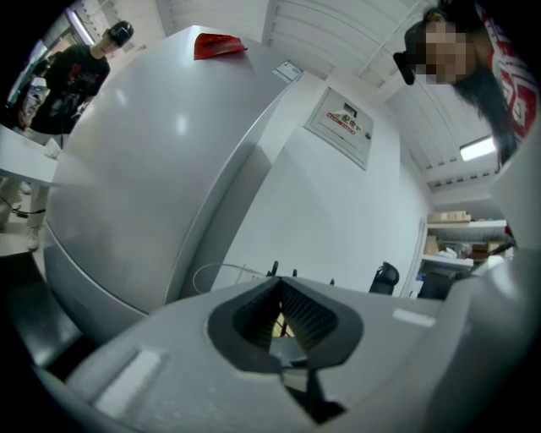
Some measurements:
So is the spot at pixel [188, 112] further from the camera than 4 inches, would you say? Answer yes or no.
yes
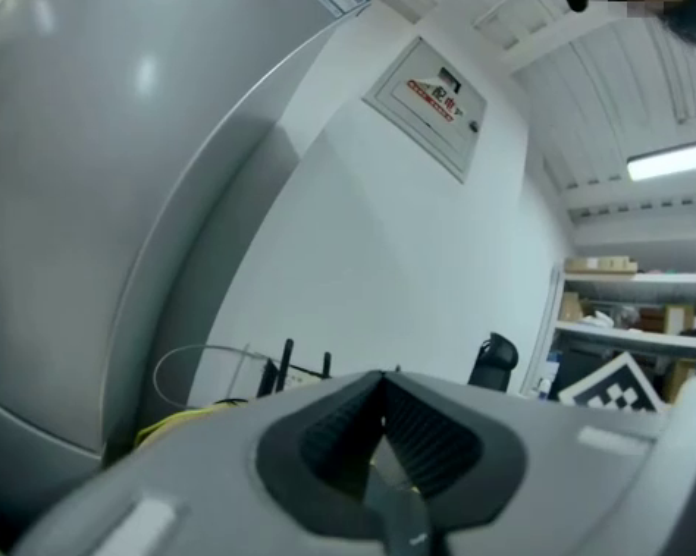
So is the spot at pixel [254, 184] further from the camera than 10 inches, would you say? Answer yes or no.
yes
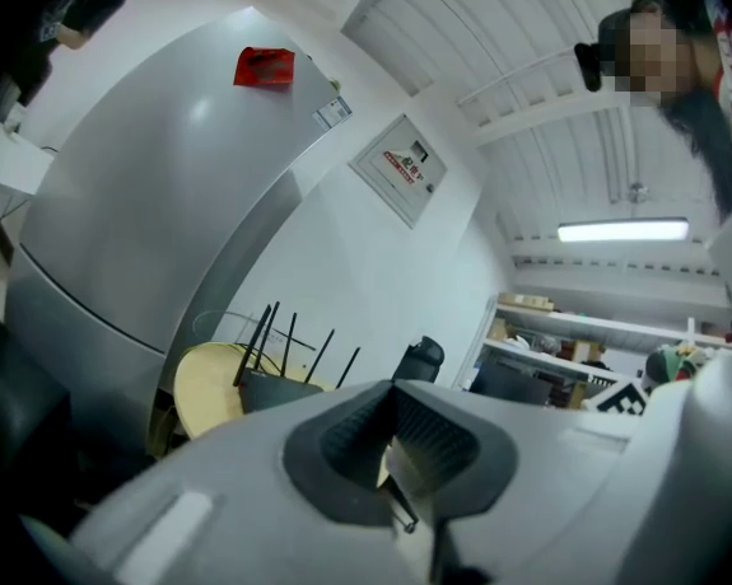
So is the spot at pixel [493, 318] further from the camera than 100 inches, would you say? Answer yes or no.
no
